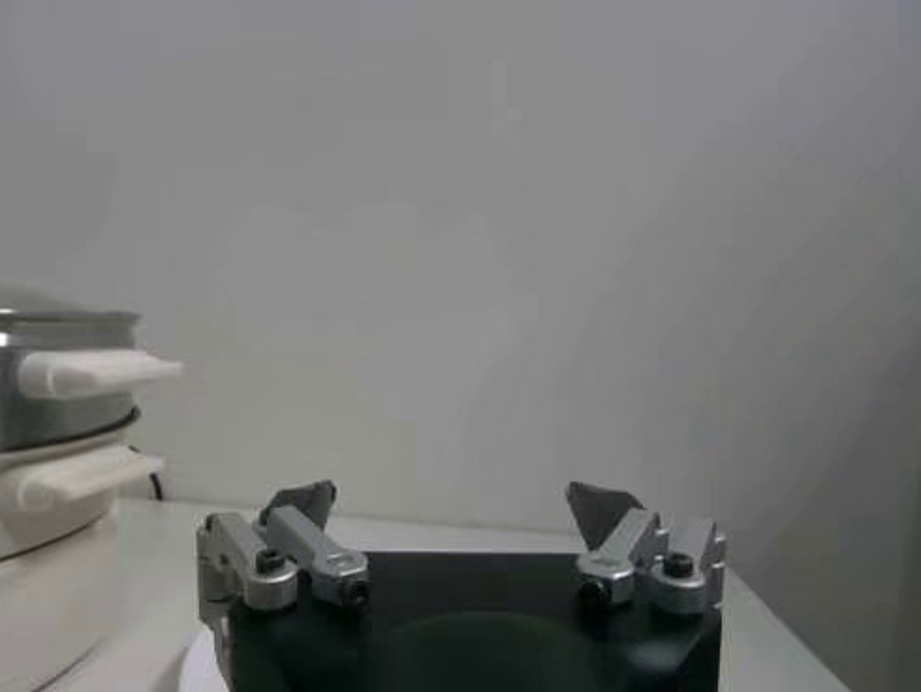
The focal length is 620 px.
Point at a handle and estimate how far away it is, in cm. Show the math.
Location: (64, 375)
Edge pixels: (17, 377), (181, 369)
Size in pixels = sqrt((181 - 17)**2 + (377 - 369)**2) = 164 px
True size ~ 9.1 cm
Distance = focal length * true size / size in pixels = 620 * 9.1 / 164 = 34.4 cm
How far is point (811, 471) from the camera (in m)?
0.674
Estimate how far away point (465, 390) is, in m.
0.689
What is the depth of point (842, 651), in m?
0.686
